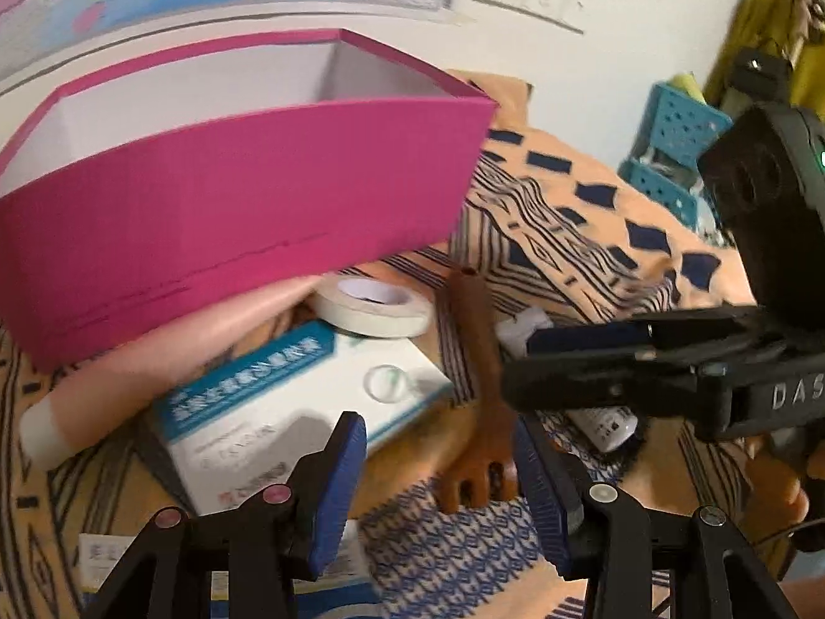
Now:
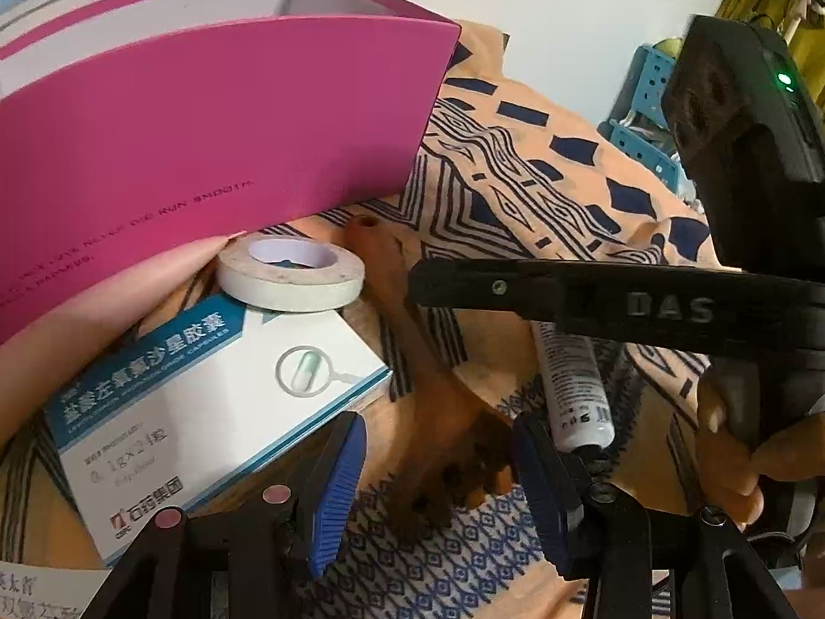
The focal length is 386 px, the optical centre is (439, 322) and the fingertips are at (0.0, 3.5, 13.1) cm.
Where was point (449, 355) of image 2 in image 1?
[504, 374]
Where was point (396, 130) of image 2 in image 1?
[442, 192]
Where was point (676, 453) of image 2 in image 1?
[688, 458]
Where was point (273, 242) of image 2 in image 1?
[356, 281]
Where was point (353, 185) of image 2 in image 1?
[406, 234]
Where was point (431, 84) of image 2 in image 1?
[472, 154]
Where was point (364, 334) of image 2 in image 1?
[432, 357]
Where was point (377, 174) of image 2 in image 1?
[426, 225]
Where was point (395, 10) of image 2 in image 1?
[433, 81]
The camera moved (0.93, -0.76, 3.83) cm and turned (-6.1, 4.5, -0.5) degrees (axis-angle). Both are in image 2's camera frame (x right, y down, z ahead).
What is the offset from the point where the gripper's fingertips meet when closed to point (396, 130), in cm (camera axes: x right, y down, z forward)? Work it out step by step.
Match in image 1: (442, 192)
Lens distortion: too large to triangulate
Depth by eye ≈ 17.5 cm
Right of the camera ≈ -2.2 cm
Down from the camera ≈ -9.6 cm
Offset = (right, down, depth) − fingertips = (-2.2, -9.6, 17.5) − (0.0, 3.5, 13.1) = (-2.2, -13.1, 4.4) cm
Between the fingers? no
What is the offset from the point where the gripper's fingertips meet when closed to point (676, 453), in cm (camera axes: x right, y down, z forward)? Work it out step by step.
Match in image 1: (688, 458)
Lens distortion: too large to triangulate
Depth by eye ≈ 15.6 cm
Right of the camera ≈ 11.7 cm
Down from the camera ≈ 6.4 cm
Offset = (right, down, depth) − fingertips = (11.7, 6.4, 15.6) − (0.0, 3.5, 13.1) = (11.7, 2.9, 2.5) cm
Between the fingers? no
